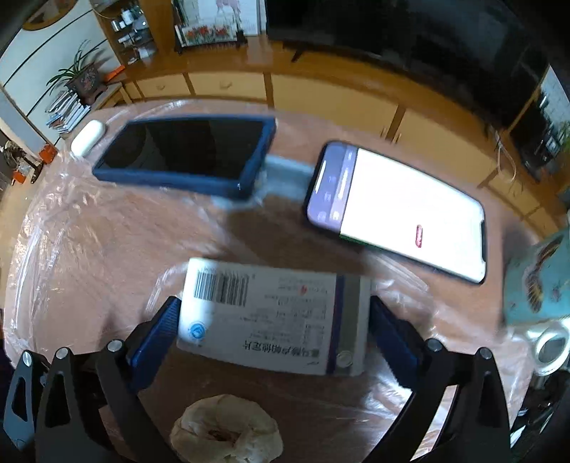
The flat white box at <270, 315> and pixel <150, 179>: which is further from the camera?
pixel <150, 179>

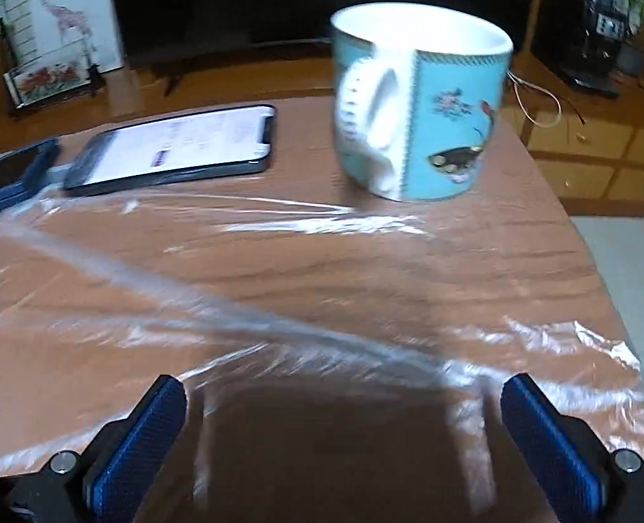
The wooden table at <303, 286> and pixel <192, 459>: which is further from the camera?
the wooden table at <303, 286>

